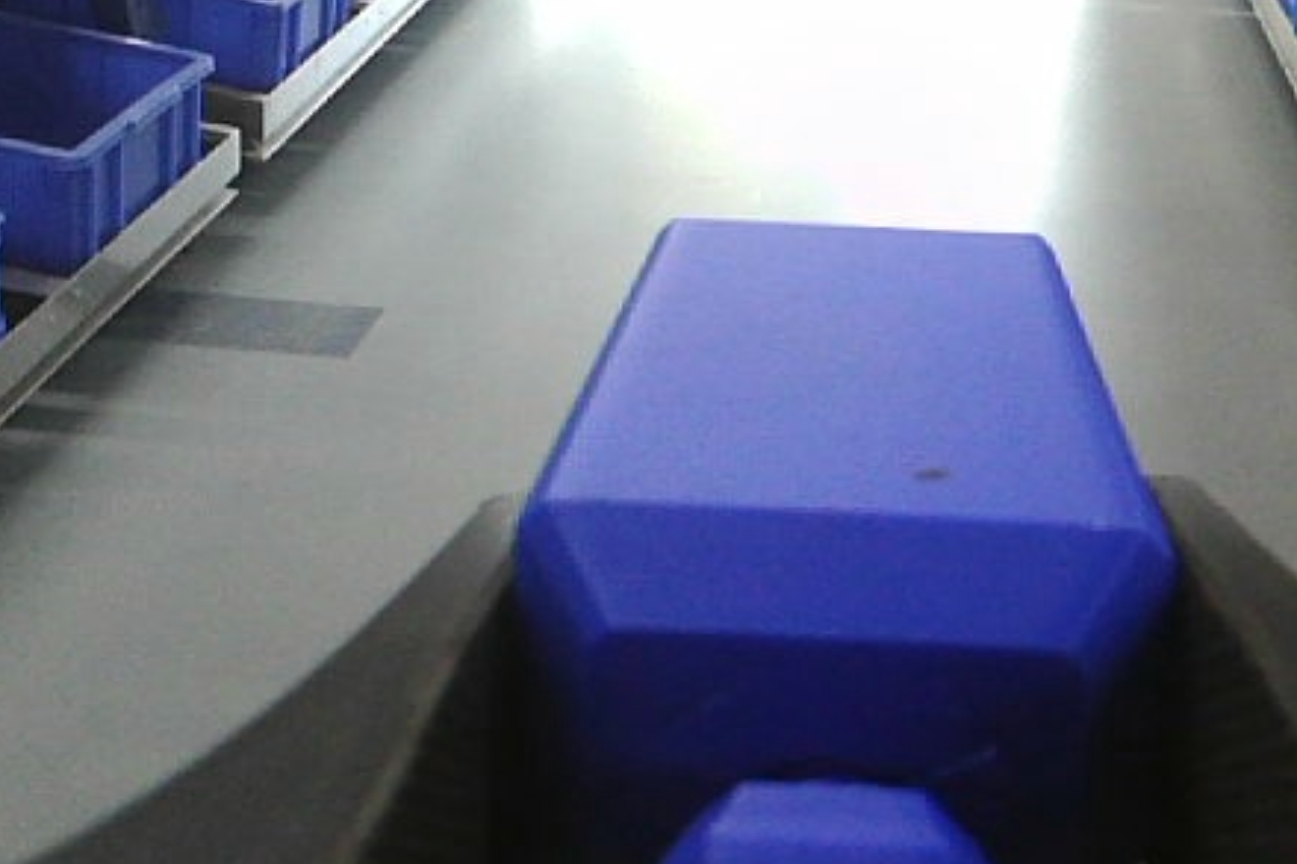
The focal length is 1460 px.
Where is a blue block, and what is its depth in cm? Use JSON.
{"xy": [841, 538], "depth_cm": 9.8}
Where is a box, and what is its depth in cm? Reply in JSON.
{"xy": [54, 86], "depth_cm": 197.0}
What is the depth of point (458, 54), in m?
3.050
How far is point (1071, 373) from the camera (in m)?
0.122
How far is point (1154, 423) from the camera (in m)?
1.896
